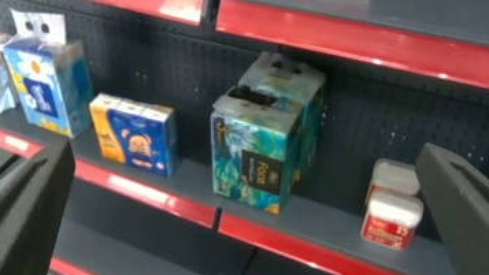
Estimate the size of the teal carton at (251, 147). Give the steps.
Physical size ≈ 19.3 cm
Edge pixels: (241, 202), (262, 95)
Size in pixels = √((262 - 241)² + (202 - 95)²) = 109 px
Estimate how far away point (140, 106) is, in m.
0.808
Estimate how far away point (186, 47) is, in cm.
93.2
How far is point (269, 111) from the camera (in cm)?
70.8
